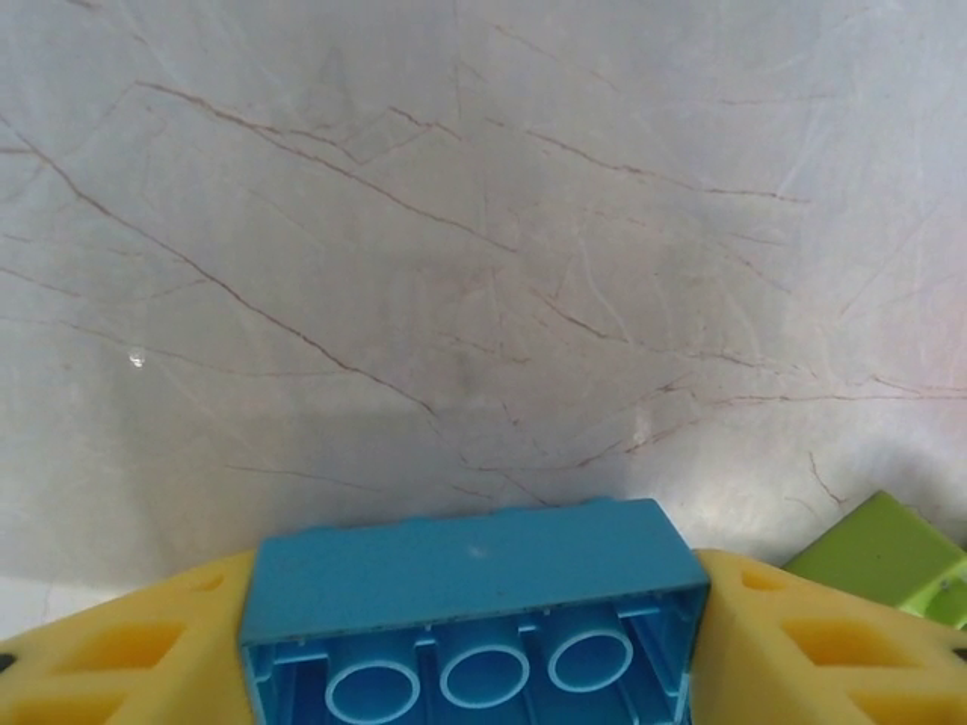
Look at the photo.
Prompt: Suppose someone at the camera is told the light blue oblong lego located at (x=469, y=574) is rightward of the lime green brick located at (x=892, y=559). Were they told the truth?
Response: no

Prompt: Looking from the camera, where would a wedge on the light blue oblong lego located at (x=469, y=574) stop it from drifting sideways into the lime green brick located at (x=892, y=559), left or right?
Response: right

